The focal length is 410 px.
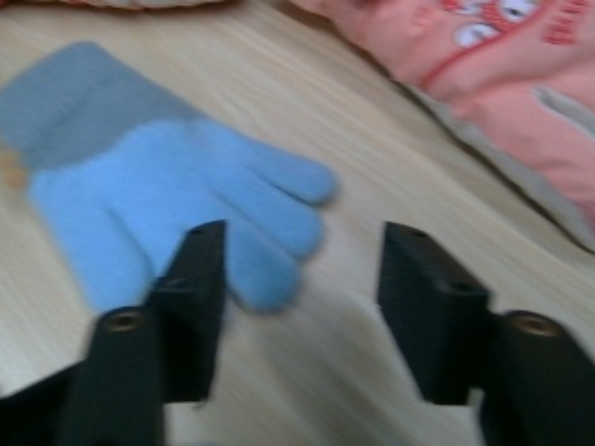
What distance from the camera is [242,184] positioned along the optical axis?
13.9 centimetres

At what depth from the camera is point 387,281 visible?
0.311ft

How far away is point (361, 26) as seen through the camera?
0.519 feet

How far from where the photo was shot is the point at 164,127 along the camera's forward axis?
14.4 centimetres

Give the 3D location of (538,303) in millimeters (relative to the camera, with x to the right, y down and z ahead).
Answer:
(73, 25, 129)

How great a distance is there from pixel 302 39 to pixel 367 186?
0.273 ft

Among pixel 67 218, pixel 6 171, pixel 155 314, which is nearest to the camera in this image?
pixel 155 314

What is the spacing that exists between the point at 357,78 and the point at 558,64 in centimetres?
7.1

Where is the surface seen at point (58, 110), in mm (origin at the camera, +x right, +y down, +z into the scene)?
(-90, -42, 144)

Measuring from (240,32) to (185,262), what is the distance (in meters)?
0.15

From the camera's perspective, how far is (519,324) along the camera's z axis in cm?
6.9

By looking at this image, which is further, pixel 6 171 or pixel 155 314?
pixel 6 171

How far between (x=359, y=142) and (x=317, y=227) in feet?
0.14

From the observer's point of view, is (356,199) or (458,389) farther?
(356,199)

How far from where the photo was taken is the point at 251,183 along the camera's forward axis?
0.458 ft

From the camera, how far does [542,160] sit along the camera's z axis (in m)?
0.13

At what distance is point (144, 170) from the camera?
0.14 meters

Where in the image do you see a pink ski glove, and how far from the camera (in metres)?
(540, 103), 0.132 metres
